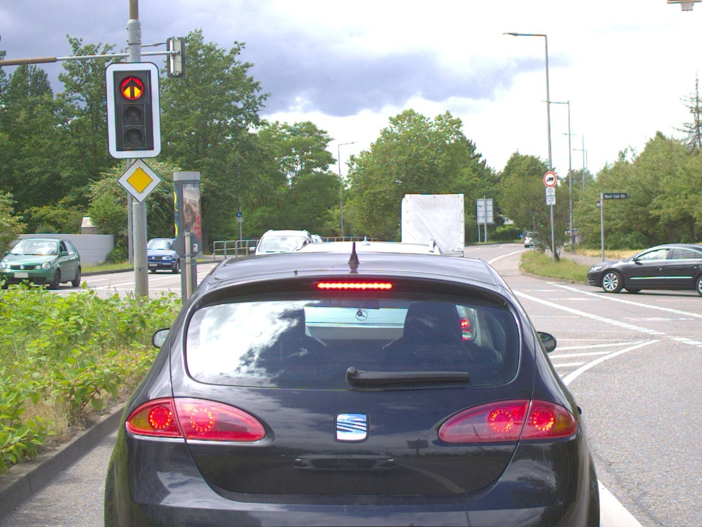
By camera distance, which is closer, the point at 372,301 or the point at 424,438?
the point at 424,438

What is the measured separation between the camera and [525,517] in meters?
4.84

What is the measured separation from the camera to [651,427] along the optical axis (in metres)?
12.3

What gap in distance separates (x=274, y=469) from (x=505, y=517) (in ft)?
2.44

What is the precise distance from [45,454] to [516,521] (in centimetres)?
508

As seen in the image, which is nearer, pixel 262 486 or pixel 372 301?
pixel 262 486

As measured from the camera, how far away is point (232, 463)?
482 centimetres

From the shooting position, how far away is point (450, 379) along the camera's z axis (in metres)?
5.32

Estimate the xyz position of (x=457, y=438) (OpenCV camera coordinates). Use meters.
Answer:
(0.34, 0.56, 4.84)

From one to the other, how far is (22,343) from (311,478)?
32.0 ft

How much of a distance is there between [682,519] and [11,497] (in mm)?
3684

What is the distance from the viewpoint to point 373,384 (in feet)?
17.6

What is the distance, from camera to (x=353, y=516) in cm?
475

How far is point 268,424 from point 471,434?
0.67m

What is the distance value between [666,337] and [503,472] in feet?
61.0

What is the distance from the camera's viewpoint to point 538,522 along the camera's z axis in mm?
4785

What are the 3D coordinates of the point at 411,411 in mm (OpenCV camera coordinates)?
(195, 475, 4873)

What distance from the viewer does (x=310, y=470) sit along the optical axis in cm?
483

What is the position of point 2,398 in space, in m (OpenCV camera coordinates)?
(-2.14, 0.82, 9.26)

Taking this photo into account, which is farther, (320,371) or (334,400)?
(320,371)

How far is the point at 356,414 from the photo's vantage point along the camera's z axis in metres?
4.78
